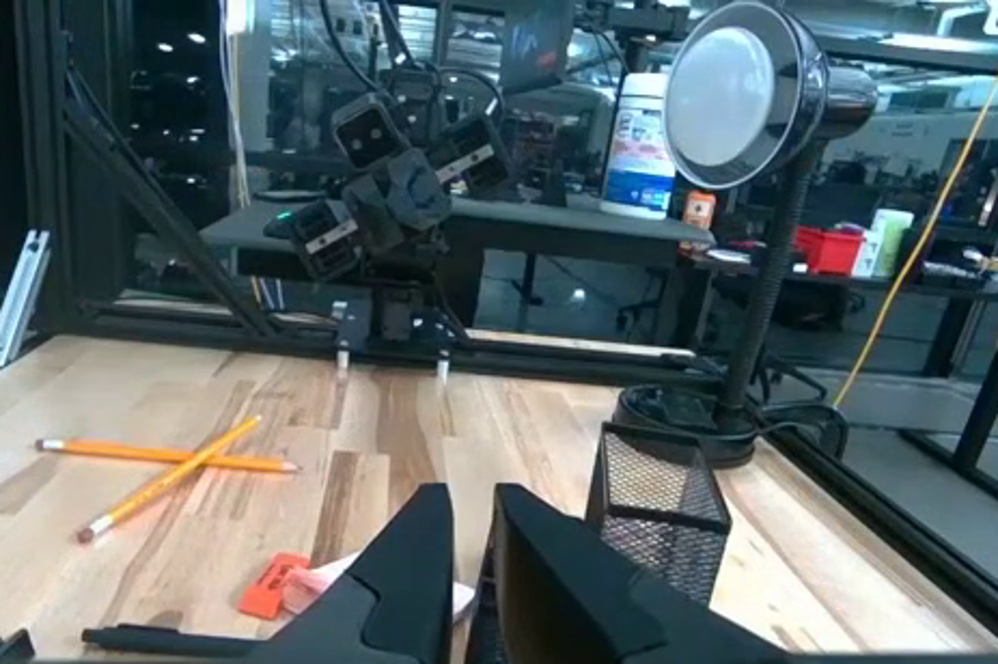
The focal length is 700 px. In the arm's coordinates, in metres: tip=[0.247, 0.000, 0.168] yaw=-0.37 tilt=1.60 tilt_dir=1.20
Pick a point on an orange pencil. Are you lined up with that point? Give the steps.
Orange pencil: at (158, 486)
Spot straight below the gripper: below the picture
Gap right in the picture ≈ -0.160 m
Gap up in the picture ≈ 0.309 m
Picture right, in the arm's axes = (cos(yaw), sin(yaw)) = (cos(-0.37), sin(-0.37)) = (0.932, -0.362)
Picture up, in the arm's axes = (-sin(yaw), cos(yaw)) = (0.362, 0.932)
Move = gap right · picture right + gap up · picture up = -0.160 · (0.932, -0.362) + 0.309 · (0.362, 0.932) = (-0.037, 0.346) m
New position = tip + move = (0.247, 0.000) + (-0.037, 0.346) = (0.210, 0.346) m
Distance to move = √((-0.037)² + 0.346²) = 0.348 m
Lined up (within 0.02 m)? 0.348 ≥ 0.02, so no
